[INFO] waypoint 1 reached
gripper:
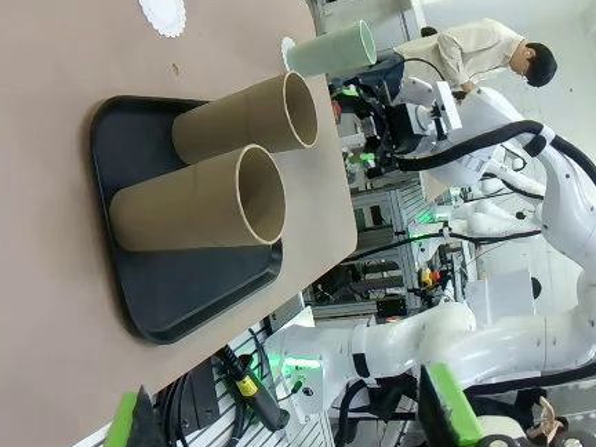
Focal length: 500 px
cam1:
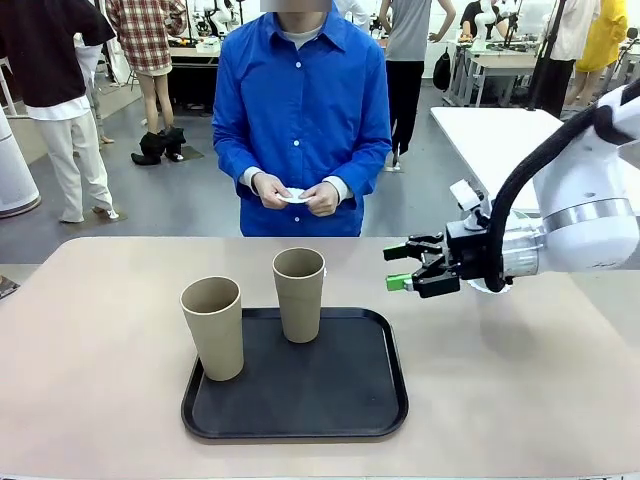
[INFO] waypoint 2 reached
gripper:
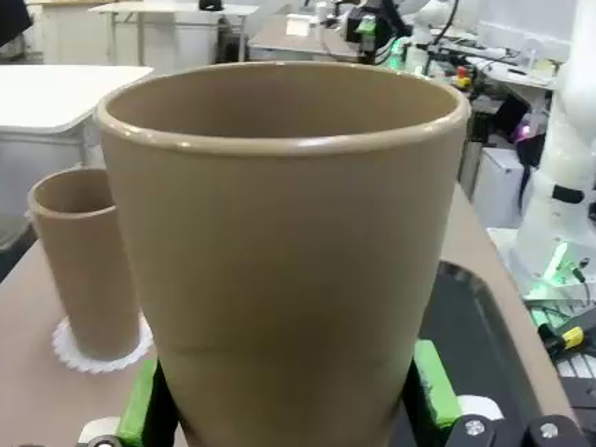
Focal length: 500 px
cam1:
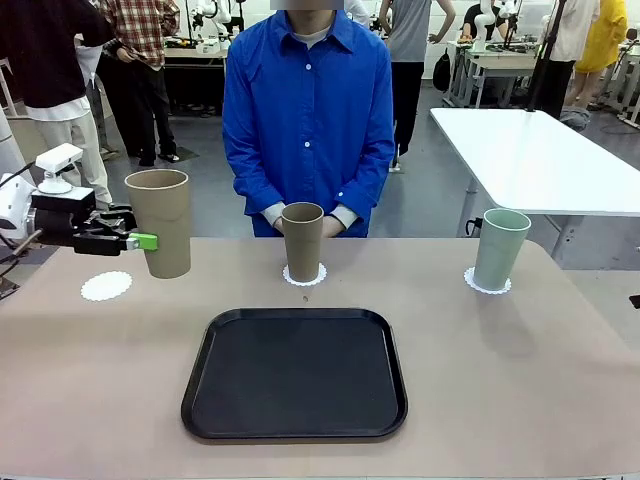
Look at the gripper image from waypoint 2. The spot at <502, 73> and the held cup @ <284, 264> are 243 cm apart.
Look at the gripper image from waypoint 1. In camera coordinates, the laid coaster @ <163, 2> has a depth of 55 cm.
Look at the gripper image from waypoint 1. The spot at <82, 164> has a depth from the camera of 43 cm.
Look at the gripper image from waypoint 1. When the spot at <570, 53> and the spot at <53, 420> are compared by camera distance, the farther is the spot at <570, 53>.
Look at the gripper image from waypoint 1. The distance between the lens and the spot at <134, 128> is 50 cm.
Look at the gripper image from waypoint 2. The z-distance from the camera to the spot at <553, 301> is 79 cm.
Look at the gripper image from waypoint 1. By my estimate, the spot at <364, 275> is 291 cm from the camera.
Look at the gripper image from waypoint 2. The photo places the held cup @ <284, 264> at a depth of 8 cm.
